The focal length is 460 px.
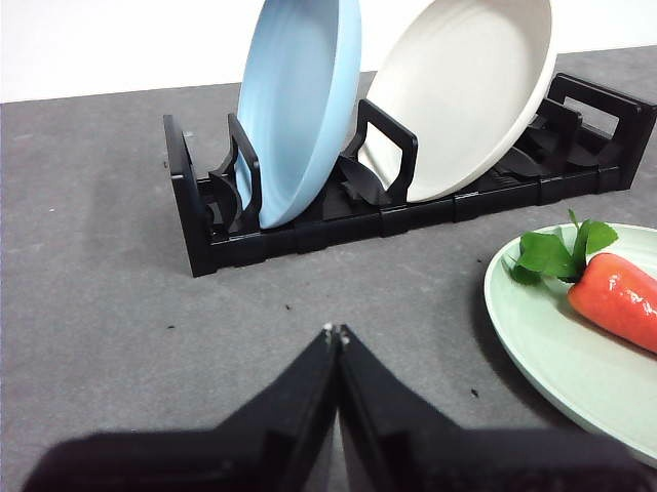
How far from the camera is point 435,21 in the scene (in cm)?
42.2

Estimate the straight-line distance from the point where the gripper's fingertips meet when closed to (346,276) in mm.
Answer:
194

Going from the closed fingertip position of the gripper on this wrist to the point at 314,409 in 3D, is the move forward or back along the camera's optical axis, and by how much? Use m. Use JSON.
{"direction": "back", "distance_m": 0.043}

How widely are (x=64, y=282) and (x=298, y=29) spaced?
0.248 meters

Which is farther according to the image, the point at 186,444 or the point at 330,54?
the point at 330,54

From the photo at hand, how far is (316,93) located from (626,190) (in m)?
0.307

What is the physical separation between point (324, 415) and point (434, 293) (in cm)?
21.9

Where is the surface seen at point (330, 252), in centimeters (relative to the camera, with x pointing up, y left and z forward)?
(-0.5, 0.5, 34.9)

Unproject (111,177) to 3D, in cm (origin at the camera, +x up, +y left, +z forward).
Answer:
(6.6, 21.5, 44.9)

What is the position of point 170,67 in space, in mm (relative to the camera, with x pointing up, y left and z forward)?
(257, 236, 669)

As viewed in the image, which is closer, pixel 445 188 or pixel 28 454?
pixel 28 454

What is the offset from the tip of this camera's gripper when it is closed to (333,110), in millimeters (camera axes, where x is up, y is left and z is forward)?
(99, 2, 113)

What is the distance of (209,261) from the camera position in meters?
0.322

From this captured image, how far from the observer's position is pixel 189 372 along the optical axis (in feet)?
0.840

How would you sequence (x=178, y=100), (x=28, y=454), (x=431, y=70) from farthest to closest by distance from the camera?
(x=178, y=100) > (x=431, y=70) > (x=28, y=454)

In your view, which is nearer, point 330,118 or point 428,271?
point 330,118

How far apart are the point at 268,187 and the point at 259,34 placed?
0.421 ft

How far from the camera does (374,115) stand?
0.398 meters

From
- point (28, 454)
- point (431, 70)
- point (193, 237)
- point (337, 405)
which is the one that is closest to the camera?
point (337, 405)

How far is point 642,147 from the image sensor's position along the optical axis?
41.2 cm

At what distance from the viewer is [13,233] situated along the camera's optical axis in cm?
37.0

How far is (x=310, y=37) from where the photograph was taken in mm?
344

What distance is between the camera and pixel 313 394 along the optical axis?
91 mm

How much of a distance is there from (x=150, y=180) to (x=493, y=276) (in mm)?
324

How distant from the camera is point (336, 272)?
0.330 meters

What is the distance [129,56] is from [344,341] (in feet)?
2.183

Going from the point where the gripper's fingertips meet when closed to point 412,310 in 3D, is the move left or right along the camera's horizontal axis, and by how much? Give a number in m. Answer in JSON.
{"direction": "right", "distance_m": 0.049}
